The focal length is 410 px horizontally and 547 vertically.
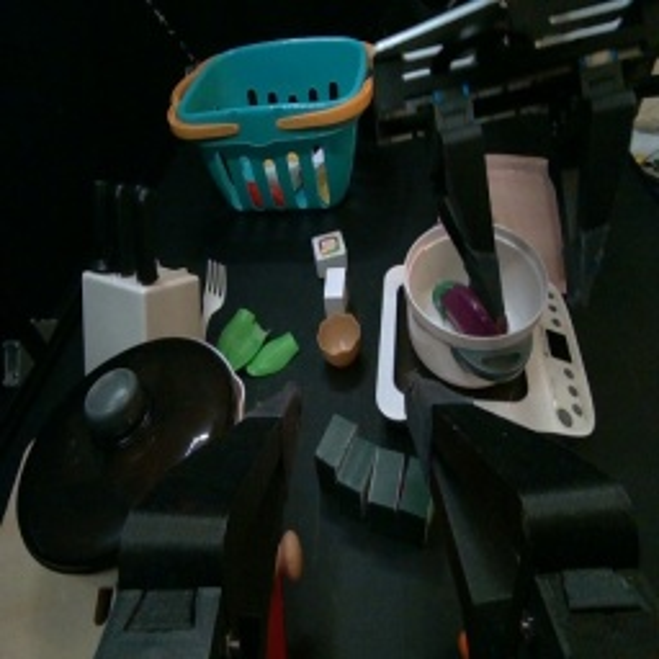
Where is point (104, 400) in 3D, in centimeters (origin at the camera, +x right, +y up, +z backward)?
(-10.8, -2.4, -19.0)

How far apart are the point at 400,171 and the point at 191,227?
1.017 feet

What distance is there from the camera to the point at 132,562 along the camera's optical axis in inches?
2.74

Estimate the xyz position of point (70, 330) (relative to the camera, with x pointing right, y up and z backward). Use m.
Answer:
(-0.318, 0.002, -0.488)

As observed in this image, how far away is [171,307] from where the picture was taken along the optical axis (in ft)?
1.058

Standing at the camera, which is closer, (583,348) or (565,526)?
(565,526)

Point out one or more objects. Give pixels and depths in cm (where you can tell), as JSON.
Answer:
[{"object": "white stove plate", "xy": [552, 387], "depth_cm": 32.9}, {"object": "basket", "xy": [269, 117], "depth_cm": 46.4}, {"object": "black pan", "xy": [117, 426], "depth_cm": 18.8}, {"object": "knife block", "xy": [129, 297], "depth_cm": 30.3}, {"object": "white pot", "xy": [477, 297]}]

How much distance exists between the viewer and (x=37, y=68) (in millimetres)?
462

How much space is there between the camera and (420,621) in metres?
0.283

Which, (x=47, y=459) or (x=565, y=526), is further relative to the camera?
(x=47, y=459)

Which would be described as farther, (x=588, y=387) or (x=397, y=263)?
(x=397, y=263)

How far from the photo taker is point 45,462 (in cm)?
19.6

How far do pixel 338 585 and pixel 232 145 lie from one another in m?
0.391

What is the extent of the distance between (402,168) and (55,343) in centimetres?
48.8

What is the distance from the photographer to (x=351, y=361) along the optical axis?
0.403 meters

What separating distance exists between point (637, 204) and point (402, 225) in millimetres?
290

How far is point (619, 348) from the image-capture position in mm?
388

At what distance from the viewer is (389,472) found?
302 millimetres
